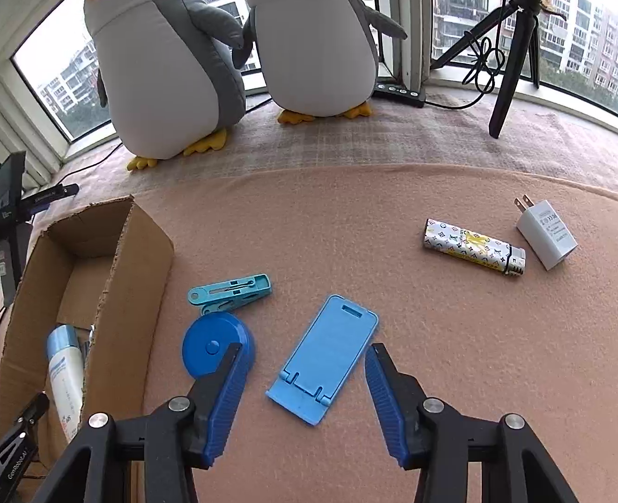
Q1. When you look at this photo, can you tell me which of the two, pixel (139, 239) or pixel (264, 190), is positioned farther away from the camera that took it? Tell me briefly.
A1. Pixel (264, 190), by depth.

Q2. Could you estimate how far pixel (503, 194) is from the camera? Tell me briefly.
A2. Looks like 209 millimetres.

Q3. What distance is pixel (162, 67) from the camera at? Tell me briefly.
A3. Close to 224 millimetres.

